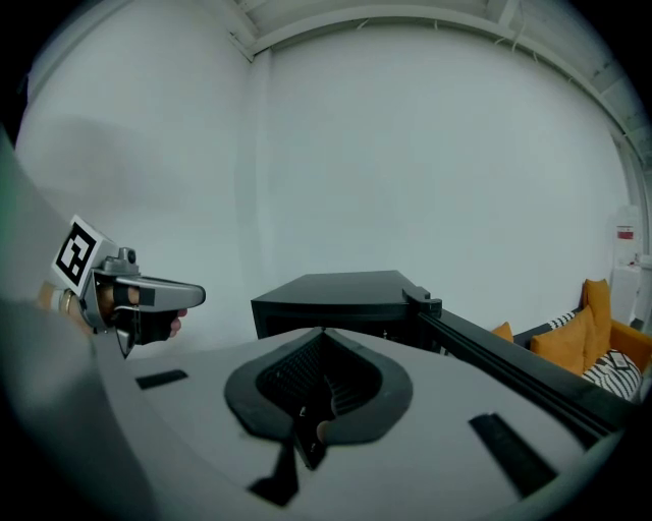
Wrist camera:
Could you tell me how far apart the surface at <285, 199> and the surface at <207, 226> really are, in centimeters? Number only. 36.0
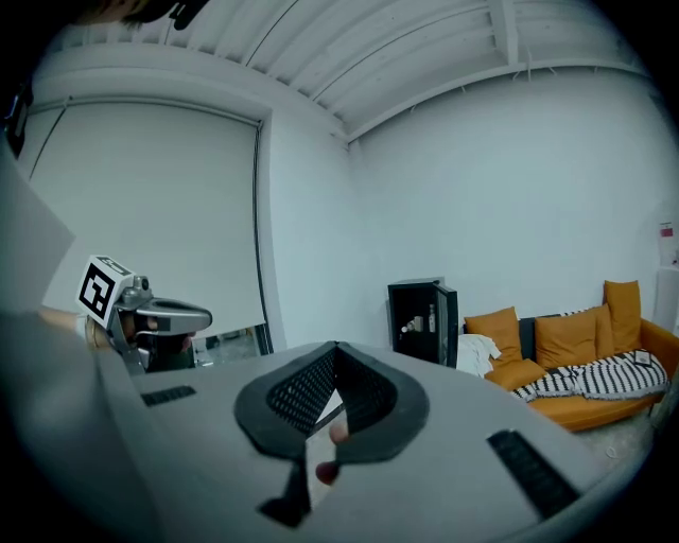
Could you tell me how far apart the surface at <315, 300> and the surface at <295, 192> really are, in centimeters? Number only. 78.4
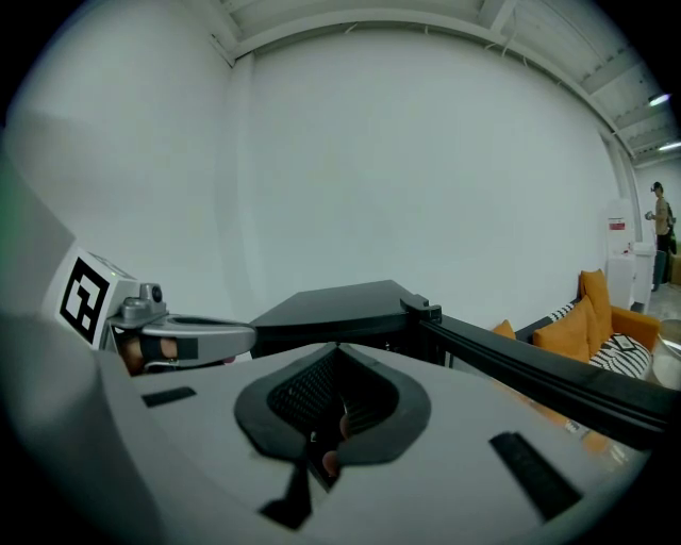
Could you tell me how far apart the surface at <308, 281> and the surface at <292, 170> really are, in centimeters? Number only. 46.9
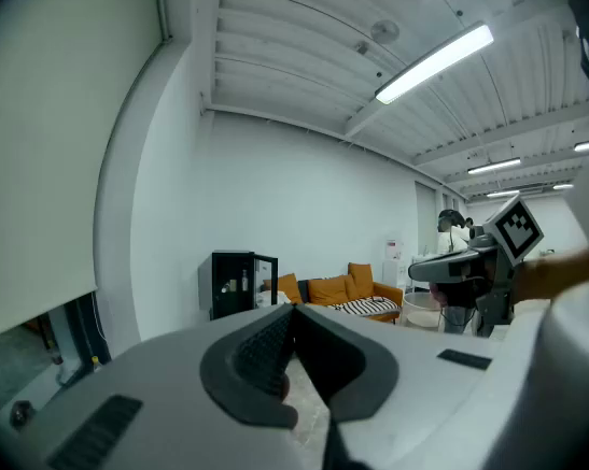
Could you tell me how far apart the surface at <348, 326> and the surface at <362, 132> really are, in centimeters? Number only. 299.0
